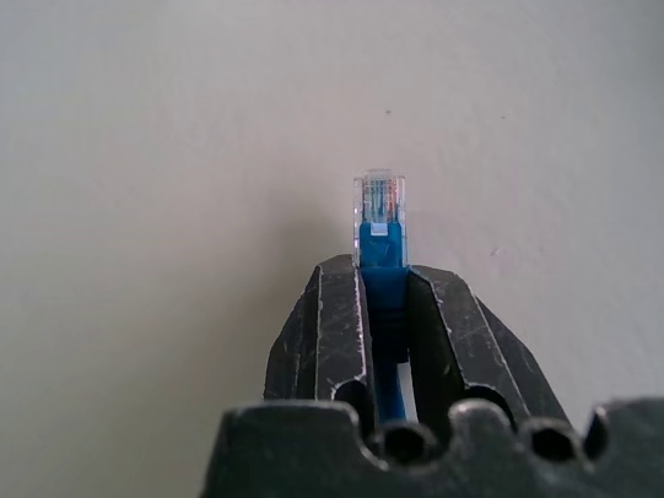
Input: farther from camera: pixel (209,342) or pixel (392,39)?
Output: Pixel (392,39).
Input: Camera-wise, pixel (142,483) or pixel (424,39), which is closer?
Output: Pixel (142,483).
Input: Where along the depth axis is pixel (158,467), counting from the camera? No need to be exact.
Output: 4 inches.
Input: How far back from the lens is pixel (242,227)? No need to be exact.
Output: 5 inches.
